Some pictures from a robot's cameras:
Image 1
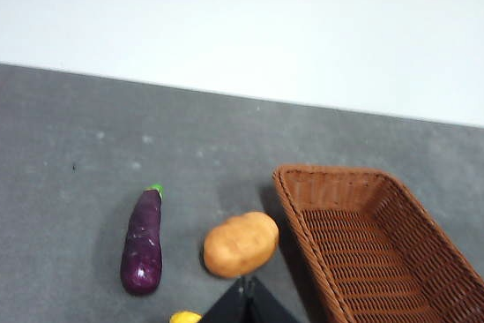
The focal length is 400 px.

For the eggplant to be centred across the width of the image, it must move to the right.
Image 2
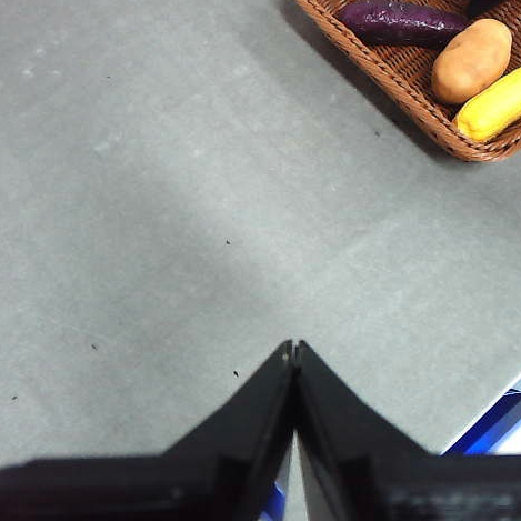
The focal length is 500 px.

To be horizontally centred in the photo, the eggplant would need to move left.
